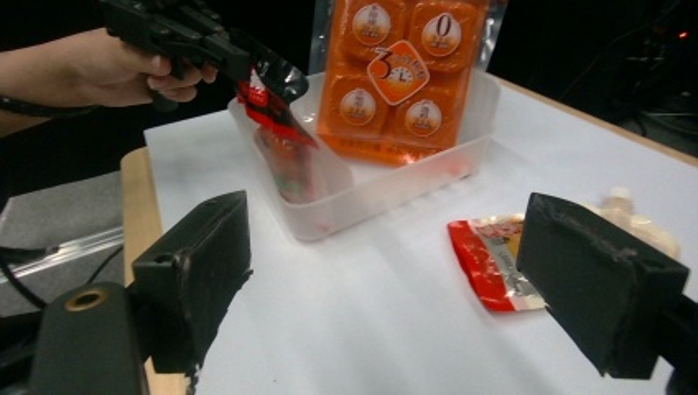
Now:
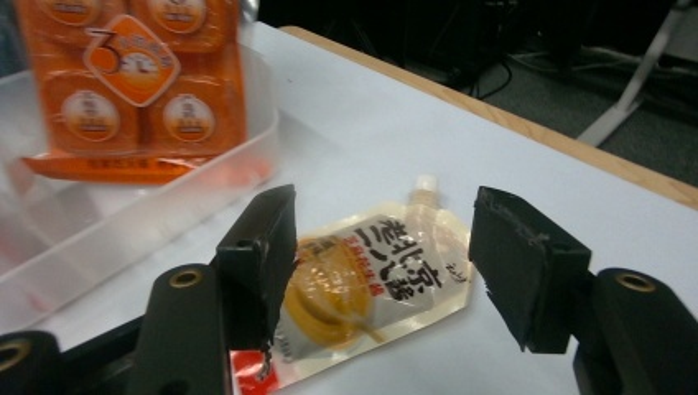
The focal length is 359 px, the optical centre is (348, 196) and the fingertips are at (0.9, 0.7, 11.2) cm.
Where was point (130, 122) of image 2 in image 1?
[381, 115]
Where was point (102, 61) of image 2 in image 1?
[378, 70]
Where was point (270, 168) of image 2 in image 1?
[475, 166]
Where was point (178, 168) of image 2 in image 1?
[401, 154]
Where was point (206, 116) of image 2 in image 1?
[436, 118]
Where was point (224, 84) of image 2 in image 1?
[455, 97]
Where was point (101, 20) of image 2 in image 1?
[385, 43]
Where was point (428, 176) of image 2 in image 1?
[623, 188]
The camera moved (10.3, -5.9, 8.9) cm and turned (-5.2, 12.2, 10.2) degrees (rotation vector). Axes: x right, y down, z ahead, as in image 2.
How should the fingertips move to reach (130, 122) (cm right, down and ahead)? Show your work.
Same point in image 1: (381, 115)
Lens distortion: small
Corrected for the turn = (381, 115) rotated by (5.2, -12.2, -10.2) degrees = (286, 81)
Shift in x = 286 − 130 = 156 px
Pixels from centre = 286 − 348 = -62 px
Depth = (focal length × move right − pixels from centre × move ahead) / shift = (359 × 10.3 − (-62) × 8.9) / 156 = (3697.7 − (-551.8)) / 156 = 4249.5 / 156 = 27.2 cm
Right of the camera = (x − centre x) × depth / focal length = (130 − 348) × 27.2 / 359 = -16.5 cm
Down from the camera = (y − centre y) × depth / focal length = (122 − 196) × 27.2 / 359 = -5.6 cm
From the fingertips = (right, down, depth) − fingertips = (-16.5, -5.6, 27.2) − (0.9, 0.7, 11.2) = (-17.4, -6.3, 16.0) cm
If I closed now, would that point be between the fingertips? no
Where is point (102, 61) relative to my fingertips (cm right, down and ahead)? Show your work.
Same point in image 1: (378, 70)
Lens distortion: small
Corrected for the turn = (378, 70) rotated by (5.2, -12.2, -10.2) degrees = (274, 34)
Shift in x = 274 − 102 = 172 px
Pixels from centre = 274 − 348 = -74 px
Depth = (focal length × move right − pixels from centre × move ahead) / shift = (359 × 10.3 − (-74) × 8.9) / 172 = (3697.7 − (-658.6)) / 172 = 4356.3 / 172 = 25.3 cm
Right of the camera ≈ -17.5 cm
Down from the camera ≈ -9.6 cm
From the fingertips = (right, down, depth) − fingertips = (-17.5, -9.6, 25.3) − (0.9, 0.7, 11.2) = (-18.4, -10.3, 14.1) cm
If I closed now, would that point be between the fingertips? no
